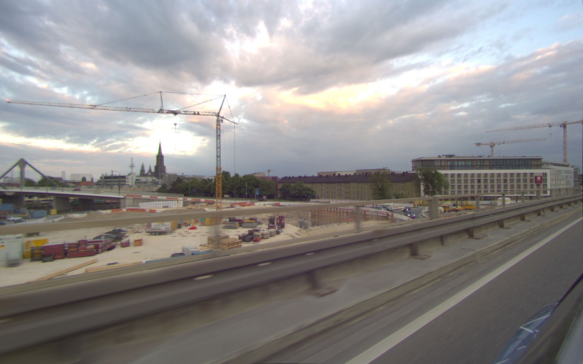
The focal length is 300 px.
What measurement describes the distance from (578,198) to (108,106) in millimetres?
91773

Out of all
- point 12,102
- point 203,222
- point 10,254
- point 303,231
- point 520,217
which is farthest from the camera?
point 12,102

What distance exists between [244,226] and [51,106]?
6257 centimetres

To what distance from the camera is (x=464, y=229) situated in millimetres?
6961

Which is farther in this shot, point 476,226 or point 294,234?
point 294,234

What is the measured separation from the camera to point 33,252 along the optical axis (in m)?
41.1

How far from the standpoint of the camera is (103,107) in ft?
262

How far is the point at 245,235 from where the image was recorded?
160 ft

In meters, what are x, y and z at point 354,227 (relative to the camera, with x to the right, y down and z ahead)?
(15.82, 11.14, 70.98)

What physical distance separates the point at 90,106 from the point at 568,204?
94.1m

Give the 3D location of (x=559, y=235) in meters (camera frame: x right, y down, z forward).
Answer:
(7.44, 1.50, 8.25)

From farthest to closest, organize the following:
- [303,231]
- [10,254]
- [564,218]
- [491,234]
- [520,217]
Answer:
[303,231], [10,254], [564,218], [520,217], [491,234]

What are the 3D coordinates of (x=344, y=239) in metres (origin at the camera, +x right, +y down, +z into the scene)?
(10.58, 10.91, 56.36)

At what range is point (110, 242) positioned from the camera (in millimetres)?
50167

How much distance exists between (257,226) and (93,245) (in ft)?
93.5

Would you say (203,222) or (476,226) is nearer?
(476,226)

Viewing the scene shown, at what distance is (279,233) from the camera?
179ft

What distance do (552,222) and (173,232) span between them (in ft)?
178

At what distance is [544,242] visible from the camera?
286 inches

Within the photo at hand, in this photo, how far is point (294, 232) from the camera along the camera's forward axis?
185 feet

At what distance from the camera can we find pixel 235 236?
51.8 m

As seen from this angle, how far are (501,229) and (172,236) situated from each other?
172ft

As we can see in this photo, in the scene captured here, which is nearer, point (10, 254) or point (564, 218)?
point (564, 218)
